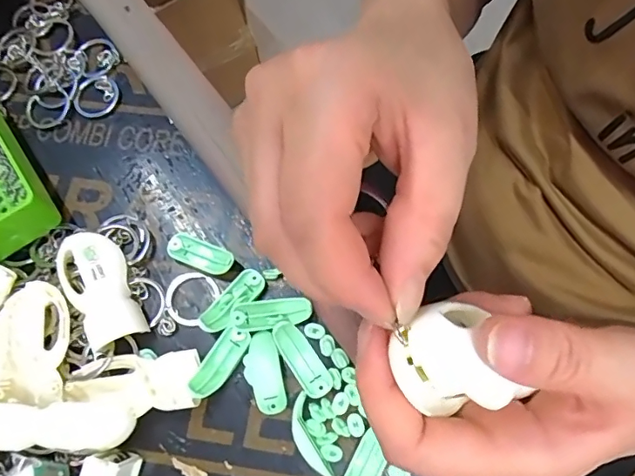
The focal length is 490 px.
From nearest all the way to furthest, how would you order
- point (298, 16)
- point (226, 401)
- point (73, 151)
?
point (226, 401), point (73, 151), point (298, 16)

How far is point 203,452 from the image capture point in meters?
0.24

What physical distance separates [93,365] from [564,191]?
0.30 metres

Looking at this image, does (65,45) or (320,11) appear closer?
(65,45)

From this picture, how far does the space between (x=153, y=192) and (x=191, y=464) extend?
0.15 meters

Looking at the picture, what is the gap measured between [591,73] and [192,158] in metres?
0.23

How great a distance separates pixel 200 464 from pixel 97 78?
9.60 inches

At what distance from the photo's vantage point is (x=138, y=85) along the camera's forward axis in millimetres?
321

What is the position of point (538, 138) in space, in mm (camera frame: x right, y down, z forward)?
(148, -66, 334)

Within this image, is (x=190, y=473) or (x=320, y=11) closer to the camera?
(x=190, y=473)

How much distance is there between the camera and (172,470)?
24.2 centimetres

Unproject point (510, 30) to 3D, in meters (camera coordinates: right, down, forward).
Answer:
(0.130, -0.141, 0.340)

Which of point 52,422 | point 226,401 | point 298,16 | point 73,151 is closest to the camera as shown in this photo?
point 52,422

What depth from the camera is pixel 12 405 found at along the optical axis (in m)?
0.23

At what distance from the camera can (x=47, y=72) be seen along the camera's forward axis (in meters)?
0.32

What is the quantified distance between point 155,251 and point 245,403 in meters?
0.10

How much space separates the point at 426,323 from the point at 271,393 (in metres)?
0.13

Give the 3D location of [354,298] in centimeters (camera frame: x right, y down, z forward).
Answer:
(1.0, 1.7, 13.7)

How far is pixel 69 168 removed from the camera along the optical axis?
0.992 ft

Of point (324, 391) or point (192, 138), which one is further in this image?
point (192, 138)

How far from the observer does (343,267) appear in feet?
0.43

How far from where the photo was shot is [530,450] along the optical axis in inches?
5.64

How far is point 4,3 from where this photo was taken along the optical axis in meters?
0.34
